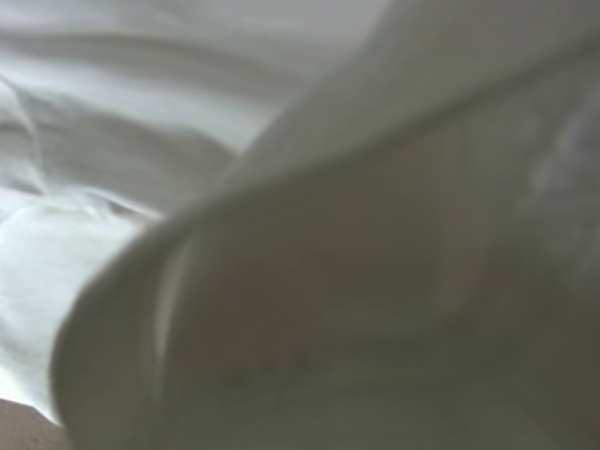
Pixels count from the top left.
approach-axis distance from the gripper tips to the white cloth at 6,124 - 0.115m
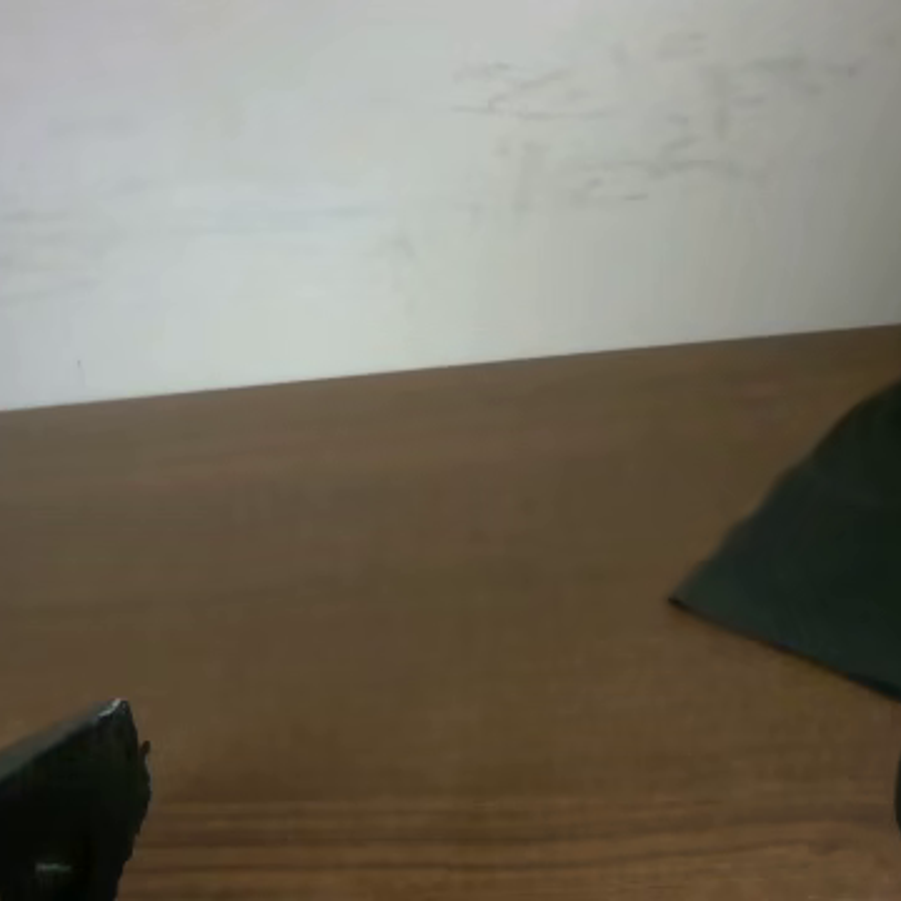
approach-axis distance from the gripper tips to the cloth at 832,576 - 0.240m
